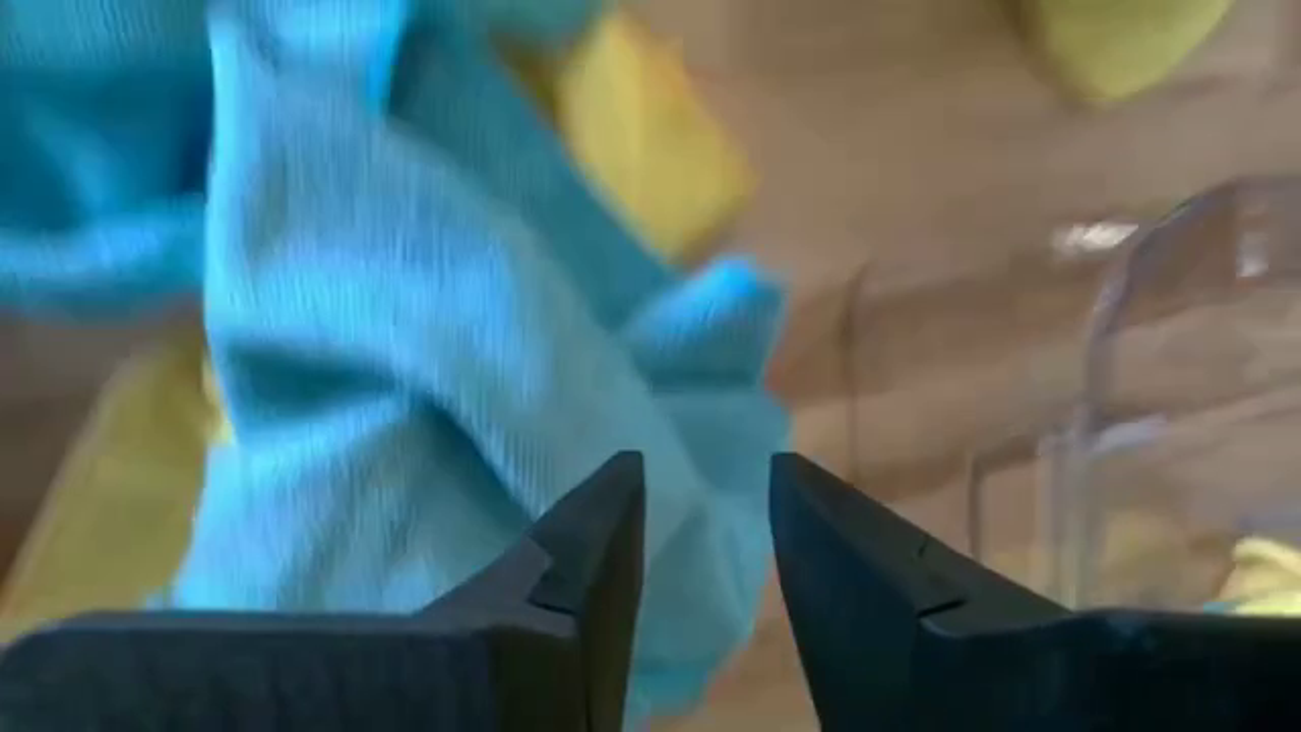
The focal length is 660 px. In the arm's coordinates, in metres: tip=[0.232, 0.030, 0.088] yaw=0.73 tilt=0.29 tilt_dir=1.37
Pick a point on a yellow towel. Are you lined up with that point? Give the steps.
Yellow towel: at (1119, 41)
Where the gripper would land: (612, 376)
Error right in the image ≈ 0.163 m
Error up in the image ≈ 0.104 m
Image right, in the arm's axes = (cos(yaw), sin(yaw)) = (cos(0.73), sin(0.73)) = (0.745, 0.667)
Image up, in the arm's axes = (-sin(yaw), cos(yaw)) = (-0.667, 0.745)
Move = error right · image right + error up · image up = 0.163 · (0.745, 0.667) + 0.104 · (-0.667, 0.745) = (0.052, 0.186) m
Target = tip + move = (0.232, 0.030) + (0.052, 0.186) = (0.284, 0.216) m
Distance to move = √(0.052² + 0.186²) = 0.193 m
Lined up (within 0.02 m)? 0.193 ≥ 0.02, so no
